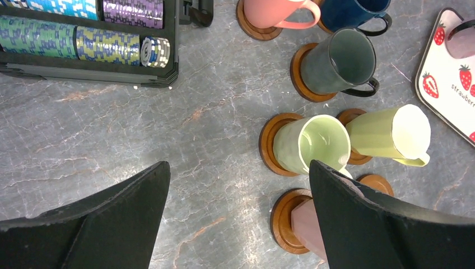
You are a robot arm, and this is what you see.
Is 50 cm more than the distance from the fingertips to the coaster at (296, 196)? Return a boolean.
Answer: true
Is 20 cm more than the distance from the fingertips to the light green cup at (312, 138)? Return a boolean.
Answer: false
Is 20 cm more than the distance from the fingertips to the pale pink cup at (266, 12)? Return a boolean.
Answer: false
